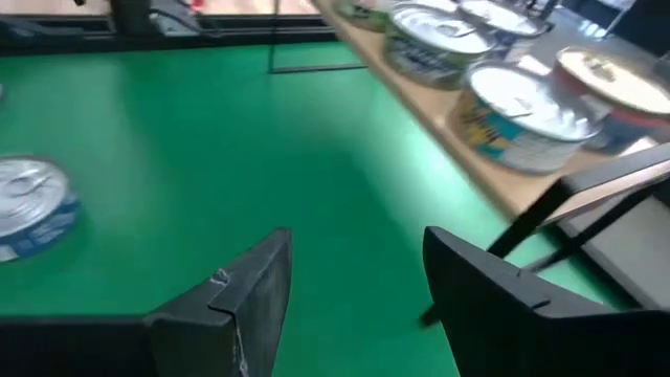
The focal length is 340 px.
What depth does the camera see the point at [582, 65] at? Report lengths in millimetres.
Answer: Depth: 248 mm.
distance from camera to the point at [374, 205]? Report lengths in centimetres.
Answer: Somewhere near 37.0 cm.
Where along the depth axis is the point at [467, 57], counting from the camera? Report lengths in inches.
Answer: The point at [467, 57] sits about 9.8 in away.
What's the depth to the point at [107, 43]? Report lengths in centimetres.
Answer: I'd say 45.1 cm.
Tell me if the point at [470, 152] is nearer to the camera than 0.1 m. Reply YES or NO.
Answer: NO
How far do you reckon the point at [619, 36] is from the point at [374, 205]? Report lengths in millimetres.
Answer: Approximately 3992 mm.
